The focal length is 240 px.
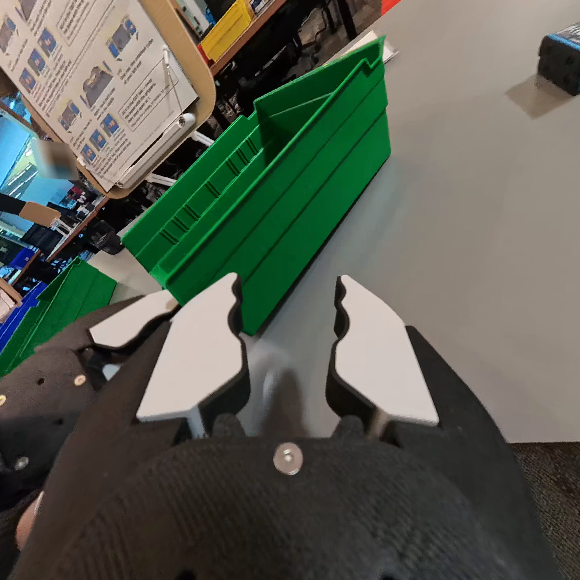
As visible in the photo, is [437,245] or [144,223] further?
[144,223]

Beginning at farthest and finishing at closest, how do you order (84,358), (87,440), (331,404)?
(84,358) > (331,404) > (87,440)

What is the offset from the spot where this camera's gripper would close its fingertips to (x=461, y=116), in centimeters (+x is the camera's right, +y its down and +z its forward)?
(17.9, -17.4, 10.7)

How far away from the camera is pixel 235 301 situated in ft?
0.340

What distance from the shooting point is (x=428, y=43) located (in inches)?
14.07

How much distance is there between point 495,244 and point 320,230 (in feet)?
0.453

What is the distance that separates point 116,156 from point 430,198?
55.0cm

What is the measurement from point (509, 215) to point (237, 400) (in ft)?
0.740

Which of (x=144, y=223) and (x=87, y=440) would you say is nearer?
(x=87, y=440)

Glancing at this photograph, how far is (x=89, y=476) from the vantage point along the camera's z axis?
0.165 ft

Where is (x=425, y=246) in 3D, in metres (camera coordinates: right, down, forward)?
(0.115, -0.037, 0.206)

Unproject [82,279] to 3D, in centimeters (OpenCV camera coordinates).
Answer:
(-49.6, -2.5, 58.1)

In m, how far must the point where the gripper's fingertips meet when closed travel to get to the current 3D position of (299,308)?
0.110

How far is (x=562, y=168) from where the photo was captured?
0.575 feet

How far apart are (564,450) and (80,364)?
92.0cm

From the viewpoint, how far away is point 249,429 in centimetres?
21.7

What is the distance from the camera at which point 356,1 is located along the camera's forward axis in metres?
3.115

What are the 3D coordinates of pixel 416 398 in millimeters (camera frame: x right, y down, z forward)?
(35, 30, 67)

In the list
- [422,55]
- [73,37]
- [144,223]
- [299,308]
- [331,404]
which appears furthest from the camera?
[73,37]

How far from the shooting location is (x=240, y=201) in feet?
0.562

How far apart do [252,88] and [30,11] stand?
1785 millimetres

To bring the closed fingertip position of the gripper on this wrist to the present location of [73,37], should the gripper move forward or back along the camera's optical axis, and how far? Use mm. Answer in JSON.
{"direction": "forward", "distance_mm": 236}

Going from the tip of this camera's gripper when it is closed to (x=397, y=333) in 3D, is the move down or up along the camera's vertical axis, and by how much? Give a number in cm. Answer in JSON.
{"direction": "down", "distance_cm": 2.3}

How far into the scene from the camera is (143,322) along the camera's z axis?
0.548ft

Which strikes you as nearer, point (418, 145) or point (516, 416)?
point (516, 416)

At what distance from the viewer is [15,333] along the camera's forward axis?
59.1 centimetres

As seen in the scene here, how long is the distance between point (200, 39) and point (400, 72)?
2475 millimetres
